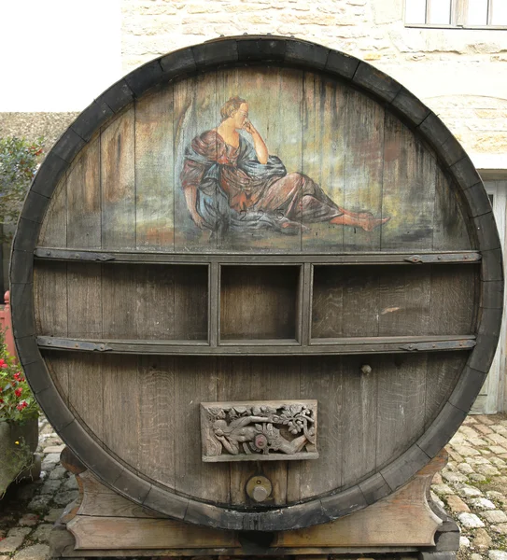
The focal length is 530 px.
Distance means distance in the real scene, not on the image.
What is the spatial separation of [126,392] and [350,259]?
1220 mm

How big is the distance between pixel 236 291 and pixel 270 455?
30.3 inches

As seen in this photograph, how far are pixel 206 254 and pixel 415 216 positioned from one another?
99cm

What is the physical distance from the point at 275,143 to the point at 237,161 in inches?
7.6

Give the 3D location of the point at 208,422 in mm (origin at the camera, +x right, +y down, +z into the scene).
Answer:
(-208, 660, 2449)

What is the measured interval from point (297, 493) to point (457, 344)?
3.43ft

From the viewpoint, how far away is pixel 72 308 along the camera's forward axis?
2451 mm

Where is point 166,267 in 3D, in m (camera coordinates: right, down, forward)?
(-0.41, -0.06, 2.47)

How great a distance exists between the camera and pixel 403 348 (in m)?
2.43

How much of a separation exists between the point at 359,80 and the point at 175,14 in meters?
3.08

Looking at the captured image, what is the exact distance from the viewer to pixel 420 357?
8.41ft

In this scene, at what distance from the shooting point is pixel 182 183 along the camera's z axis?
2.38 meters

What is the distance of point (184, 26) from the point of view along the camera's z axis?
15.6 feet

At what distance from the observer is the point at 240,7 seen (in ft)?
15.8

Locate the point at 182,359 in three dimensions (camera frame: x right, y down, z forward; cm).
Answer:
(-33, 38, 249)

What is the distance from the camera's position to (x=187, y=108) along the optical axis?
7.77 ft

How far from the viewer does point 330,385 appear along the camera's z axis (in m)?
2.54

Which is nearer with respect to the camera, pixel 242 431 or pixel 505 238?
pixel 242 431

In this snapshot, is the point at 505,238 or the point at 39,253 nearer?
the point at 39,253

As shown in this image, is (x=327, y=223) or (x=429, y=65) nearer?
(x=327, y=223)

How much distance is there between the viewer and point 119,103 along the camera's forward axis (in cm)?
229
